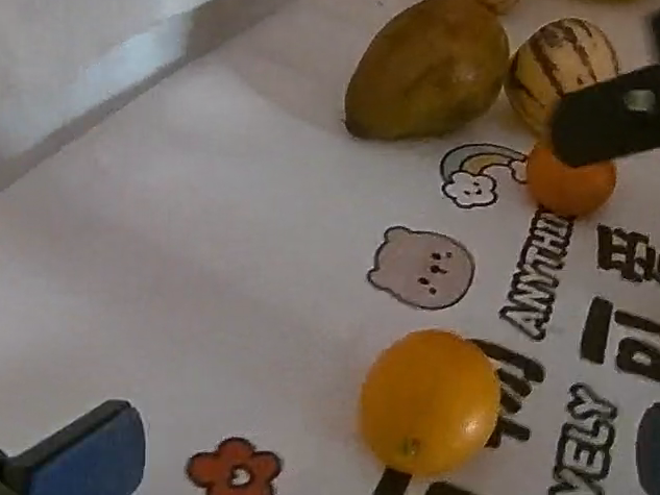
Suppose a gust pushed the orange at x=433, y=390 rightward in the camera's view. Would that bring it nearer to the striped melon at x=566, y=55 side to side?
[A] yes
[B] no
[A]
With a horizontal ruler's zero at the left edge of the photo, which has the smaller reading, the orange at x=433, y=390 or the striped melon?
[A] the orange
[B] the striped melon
[A]
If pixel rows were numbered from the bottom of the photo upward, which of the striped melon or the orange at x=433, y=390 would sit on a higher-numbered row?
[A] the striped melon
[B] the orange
[A]
